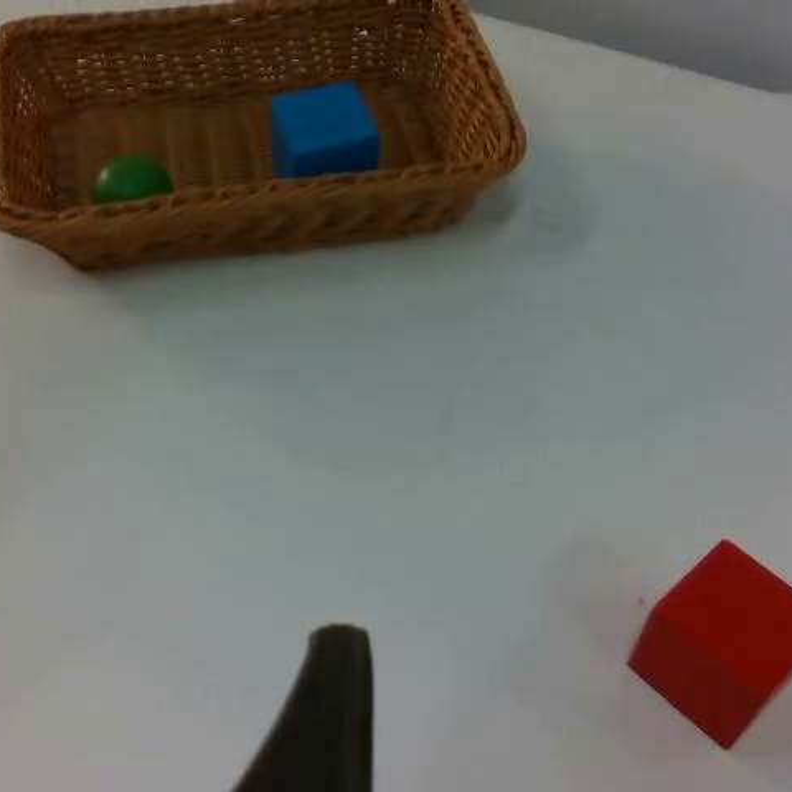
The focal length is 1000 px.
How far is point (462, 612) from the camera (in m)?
0.434
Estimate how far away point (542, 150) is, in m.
0.642
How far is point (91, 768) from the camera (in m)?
0.393
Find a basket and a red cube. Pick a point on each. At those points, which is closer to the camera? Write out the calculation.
Basket: pixel (278, 216), depth: about 54.4 cm
Red cube: pixel (730, 645), depth: about 37.1 cm
Compare the depths: 37.1 < 54.4
Answer: red cube
